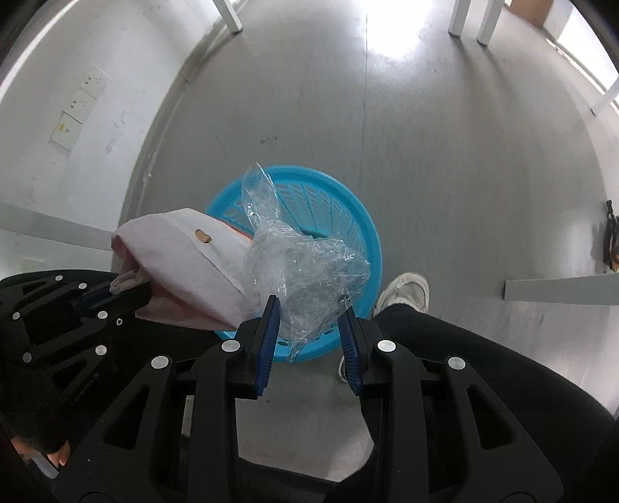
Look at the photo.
**Compared with pixel (149, 376), is pixel (177, 132) farther from the camera? True or false?**
true

**Tell me the distance between the camera and pixel (247, 109). Give it in inches. Tell me briefly.**
24.9 inches, roughly.

**From this vantage point, how far off is pixel (445, 136), in inches? Tell me briefly.**
It's roughly 20.3 inches from the lens.

**Which is farther from the spot the photo was taken from, pixel (233, 354) or pixel (334, 171)? Tell me briefly.**
The farther one is pixel (334, 171).

**Tell me the distance from the viewpoint to pixel (230, 270). Give it in inches. Tell me briefly.**
Depth: 6.5 inches.

**Tell me the distance between pixel (334, 171) and pixel (247, 109). Give it in inches. Tell me briefly.**
Somewhere around 14.0 inches.

